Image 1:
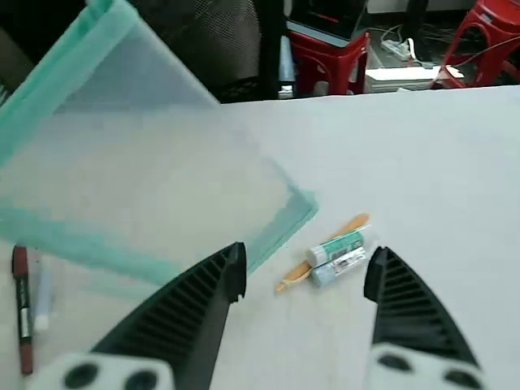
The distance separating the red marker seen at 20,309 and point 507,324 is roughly 0.445 m.
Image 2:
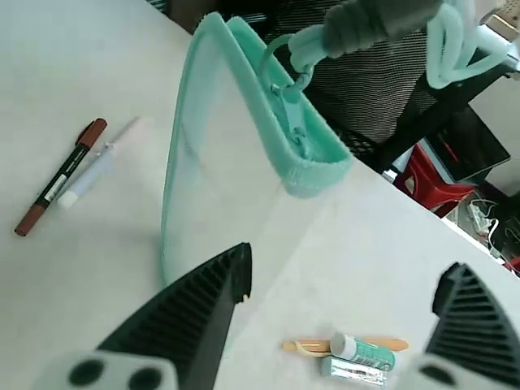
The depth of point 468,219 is 2.085 m.
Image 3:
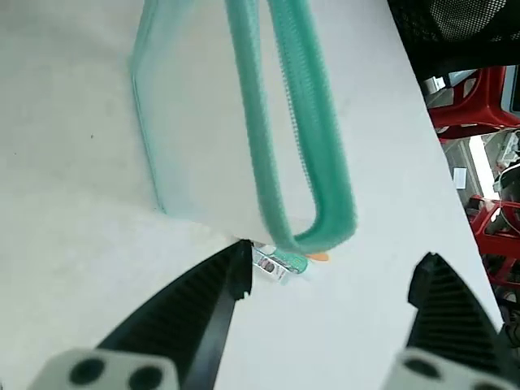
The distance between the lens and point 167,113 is 0.291 m.
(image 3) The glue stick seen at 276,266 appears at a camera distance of 0.340 m.
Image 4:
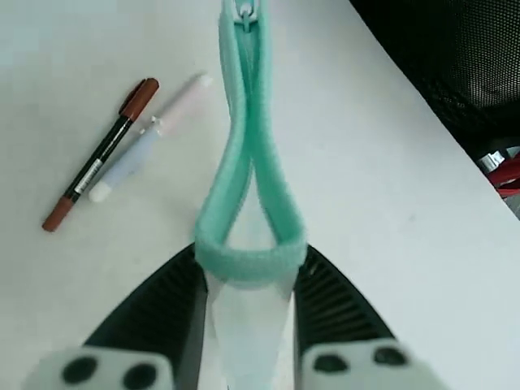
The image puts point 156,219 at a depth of 0.262 m.
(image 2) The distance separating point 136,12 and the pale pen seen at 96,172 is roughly 0.270 m.
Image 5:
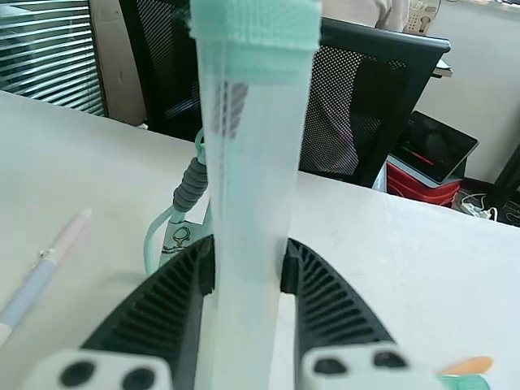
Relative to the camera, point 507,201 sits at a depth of 2.017 m.
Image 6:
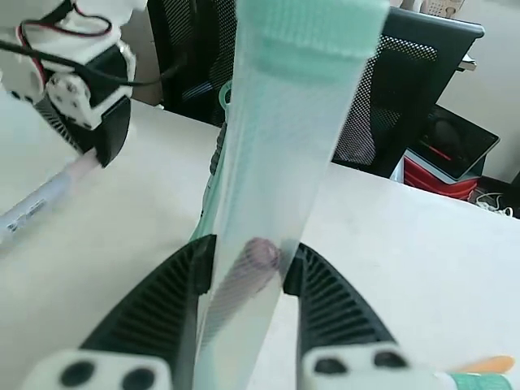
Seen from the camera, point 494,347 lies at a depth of 0.273 m.
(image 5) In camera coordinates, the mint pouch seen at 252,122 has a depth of 0.103 m.
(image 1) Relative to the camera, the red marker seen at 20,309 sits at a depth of 0.332 m.
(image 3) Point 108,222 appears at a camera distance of 0.280 m.
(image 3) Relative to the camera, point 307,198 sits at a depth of 0.376 m.
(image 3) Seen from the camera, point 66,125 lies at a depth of 0.260 m.
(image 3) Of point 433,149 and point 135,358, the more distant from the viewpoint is point 433,149.
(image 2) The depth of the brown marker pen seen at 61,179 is 0.304 m.
